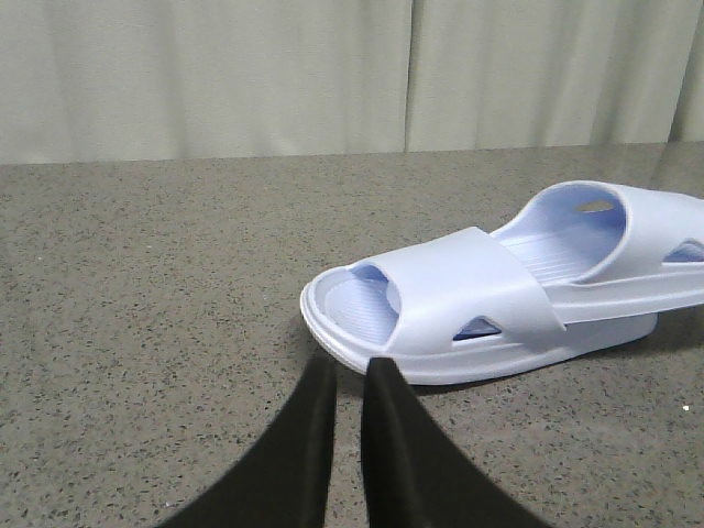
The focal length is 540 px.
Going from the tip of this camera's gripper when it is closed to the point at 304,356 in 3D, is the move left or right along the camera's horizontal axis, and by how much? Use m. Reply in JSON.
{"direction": "left", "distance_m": 0.028}

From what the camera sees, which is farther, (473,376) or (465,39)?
(465,39)

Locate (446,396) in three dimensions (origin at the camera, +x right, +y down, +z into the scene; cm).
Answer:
(5.1, 8.4, 29.5)

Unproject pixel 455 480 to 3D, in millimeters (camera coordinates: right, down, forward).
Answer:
(14, 31, 72)

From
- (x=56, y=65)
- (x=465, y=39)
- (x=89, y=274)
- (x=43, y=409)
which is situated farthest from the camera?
(x=465, y=39)

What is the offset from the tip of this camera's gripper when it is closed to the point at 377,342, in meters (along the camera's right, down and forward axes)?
(0.013, 0.018, 0.157)

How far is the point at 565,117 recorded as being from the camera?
2.268 ft

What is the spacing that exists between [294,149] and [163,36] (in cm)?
17.2

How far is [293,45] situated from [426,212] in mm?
225

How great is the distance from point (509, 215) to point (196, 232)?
0.923 feet

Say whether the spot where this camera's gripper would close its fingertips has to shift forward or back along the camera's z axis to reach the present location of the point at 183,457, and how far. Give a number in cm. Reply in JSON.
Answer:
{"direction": "forward", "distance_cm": 13.5}

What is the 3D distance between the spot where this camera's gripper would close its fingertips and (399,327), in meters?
0.16

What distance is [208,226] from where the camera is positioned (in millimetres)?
450

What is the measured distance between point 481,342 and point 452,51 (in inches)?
16.32

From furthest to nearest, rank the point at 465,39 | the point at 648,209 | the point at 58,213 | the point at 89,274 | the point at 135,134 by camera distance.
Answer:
the point at 465,39 > the point at 135,134 > the point at 58,213 > the point at 89,274 > the point at 648,209

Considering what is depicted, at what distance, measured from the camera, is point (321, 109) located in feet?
1.96

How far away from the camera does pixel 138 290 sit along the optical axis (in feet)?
1.19

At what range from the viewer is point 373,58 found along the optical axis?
1.923ft

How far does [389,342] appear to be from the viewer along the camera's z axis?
27.3cm

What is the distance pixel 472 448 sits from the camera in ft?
0.87

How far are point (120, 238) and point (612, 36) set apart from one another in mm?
598

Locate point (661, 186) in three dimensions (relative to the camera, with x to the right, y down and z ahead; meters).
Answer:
(0.337, -0.061, 0.598)

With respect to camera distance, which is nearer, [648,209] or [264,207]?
[648,209]

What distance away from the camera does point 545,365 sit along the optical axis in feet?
1.05

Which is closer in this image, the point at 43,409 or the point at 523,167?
the point at 43,409

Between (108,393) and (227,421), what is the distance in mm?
66

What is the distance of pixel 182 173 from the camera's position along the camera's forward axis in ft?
1.78
